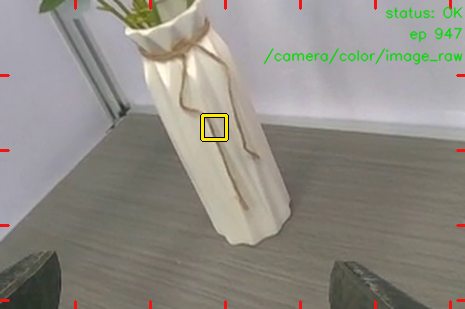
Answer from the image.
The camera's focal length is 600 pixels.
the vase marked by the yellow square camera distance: 50.3 cm.
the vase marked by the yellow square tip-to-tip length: 24.2 cm.
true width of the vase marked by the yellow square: 7.5 cm.
